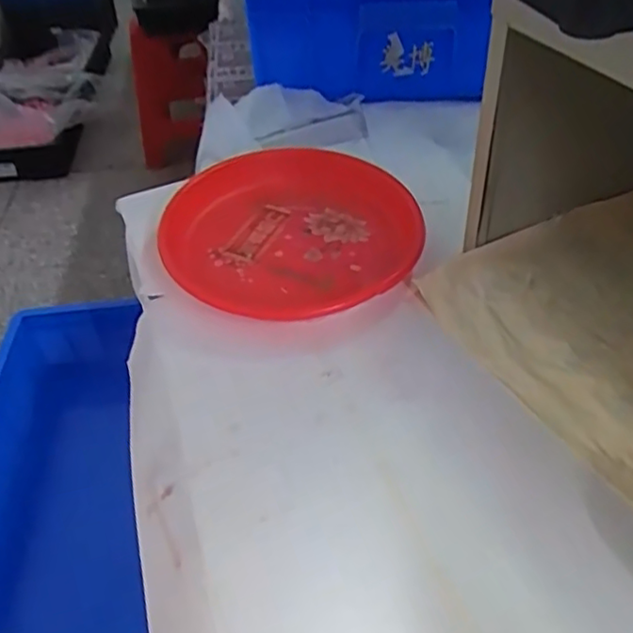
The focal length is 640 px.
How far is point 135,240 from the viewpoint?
609 millimetres

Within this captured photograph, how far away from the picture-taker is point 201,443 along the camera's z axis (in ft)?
1.492

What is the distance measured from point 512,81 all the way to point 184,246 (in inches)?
12.15

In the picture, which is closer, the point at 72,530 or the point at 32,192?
the point at 72,530

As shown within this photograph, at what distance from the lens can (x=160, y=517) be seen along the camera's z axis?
426mm

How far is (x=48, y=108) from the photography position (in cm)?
262.2

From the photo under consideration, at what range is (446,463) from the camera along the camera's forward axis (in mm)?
438

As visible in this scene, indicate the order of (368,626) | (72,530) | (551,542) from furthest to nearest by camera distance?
(72,530) > (551,542) > (368,626)

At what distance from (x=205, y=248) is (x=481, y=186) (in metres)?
0.252

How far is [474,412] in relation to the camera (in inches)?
18.30

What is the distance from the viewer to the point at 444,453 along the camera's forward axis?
44.3 cm

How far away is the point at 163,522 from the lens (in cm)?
42.2

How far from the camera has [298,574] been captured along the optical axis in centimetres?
37.8

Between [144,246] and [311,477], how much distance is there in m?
0.288

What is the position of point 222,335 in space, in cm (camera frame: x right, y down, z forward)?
(-7.6, 1.6, 51.6)

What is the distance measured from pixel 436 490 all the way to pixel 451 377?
9.8 cm

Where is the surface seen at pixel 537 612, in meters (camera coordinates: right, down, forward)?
(0.124, 0.166, 0.357)

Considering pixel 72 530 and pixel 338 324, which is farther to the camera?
pixel 72 530

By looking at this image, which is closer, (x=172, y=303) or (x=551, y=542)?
(x=551, y=542)

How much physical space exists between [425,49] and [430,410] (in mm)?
488

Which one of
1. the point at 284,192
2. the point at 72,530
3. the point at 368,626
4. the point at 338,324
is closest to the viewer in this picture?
the point at 368,626

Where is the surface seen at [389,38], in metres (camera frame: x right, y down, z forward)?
(0.086, -0.327, 0.746)

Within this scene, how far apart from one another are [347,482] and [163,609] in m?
0.136
